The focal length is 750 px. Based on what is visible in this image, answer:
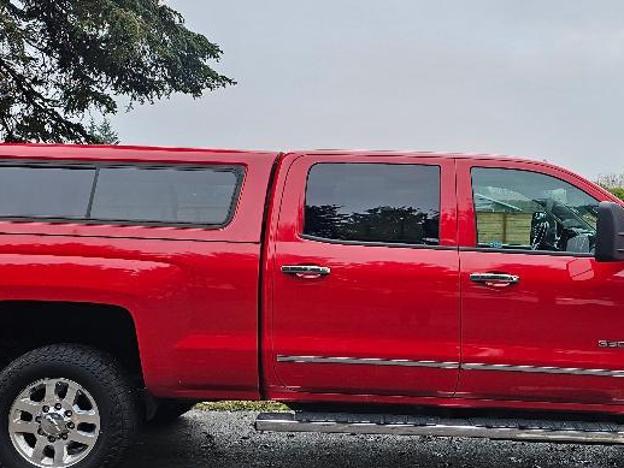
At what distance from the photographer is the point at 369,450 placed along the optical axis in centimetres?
556

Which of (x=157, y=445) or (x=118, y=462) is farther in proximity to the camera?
(x=157, y=445)

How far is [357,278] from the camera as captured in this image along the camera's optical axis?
4.40 metres

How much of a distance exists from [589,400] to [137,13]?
30.3 ft

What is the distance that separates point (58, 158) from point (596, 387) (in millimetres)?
3629

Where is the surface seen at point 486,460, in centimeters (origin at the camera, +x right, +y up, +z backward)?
(125, -163, -528)

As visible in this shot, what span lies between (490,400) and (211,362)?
170cm

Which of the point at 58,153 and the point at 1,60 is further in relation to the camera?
the point at 1,60

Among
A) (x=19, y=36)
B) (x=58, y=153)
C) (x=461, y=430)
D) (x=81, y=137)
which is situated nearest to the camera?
(x=461, y=430)

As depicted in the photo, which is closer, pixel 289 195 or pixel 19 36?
pixel 289 195

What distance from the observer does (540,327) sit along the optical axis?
14.0 feet

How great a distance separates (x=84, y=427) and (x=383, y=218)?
87.8 inches

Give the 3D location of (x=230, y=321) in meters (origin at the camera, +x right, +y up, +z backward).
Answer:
(-0.48, -0.53, -4.56)

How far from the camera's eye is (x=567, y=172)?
4.55m

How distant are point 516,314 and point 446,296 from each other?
0.42 metres

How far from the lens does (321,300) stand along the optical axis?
4451 mm

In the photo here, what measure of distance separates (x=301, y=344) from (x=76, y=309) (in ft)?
4.91

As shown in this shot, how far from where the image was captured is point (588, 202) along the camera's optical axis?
443cm

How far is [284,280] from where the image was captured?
4.49 m

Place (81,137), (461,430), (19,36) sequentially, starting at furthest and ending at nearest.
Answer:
1. (81,137)
2. (19,36)
3. (461,430)

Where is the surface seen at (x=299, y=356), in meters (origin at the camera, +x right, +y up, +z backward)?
(-0.07, -0.74, -4.50)

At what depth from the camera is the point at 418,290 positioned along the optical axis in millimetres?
4339

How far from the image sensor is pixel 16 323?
5095mm
